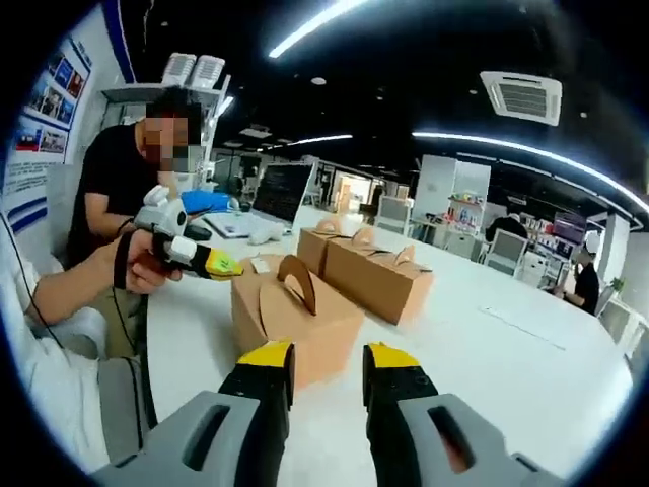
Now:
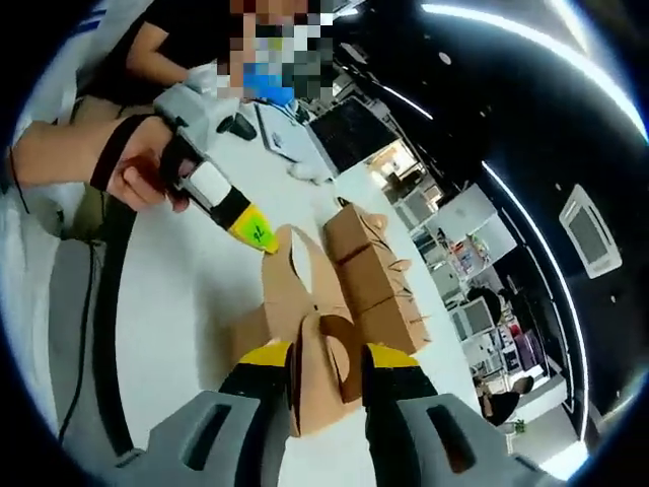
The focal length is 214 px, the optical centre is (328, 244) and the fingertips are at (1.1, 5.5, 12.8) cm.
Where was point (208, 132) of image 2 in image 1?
[172, 222]
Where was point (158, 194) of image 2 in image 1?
[160, 276]
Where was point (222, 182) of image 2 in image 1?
[190, 243]
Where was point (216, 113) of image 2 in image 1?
[172, 210]
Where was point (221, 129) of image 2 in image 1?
[180, 220]
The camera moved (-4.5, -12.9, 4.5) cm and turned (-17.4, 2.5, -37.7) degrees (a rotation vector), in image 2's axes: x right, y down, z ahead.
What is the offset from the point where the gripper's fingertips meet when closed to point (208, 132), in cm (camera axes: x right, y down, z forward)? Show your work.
Match in image 1: (172, 222)
Lens distortion: too large to triangulate
Estimated depth ≈ 15.0 cm
Right of the camera ≈ -10.8 cm
Down from the camera ≈ -10.1 cm
Offset = (right, down, depth) - fingertips = (-10.8, -10.1, 15.0) - (1.1, 5.5, 12.8) = (-11.9, -15.6, 2.2) cm
Would closing now pinch that exact spot? no
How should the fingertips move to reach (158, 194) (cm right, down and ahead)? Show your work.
Match in image 1: (160, 276)
Lens distortion: too large to triangulate
Estimated depth ≈ 14.6 cm
Right of the camera ≈ -15.6 cm
Down from the camera ≈ -4.6 cm
Offset = (right, down, depth) - fingertips = (-15.6, -4.6, 14.6) - (1.1, 5.5, 12.8) = (-16.7, -10.1, 1.8) cm
Would closing now pinch that exact spot? no
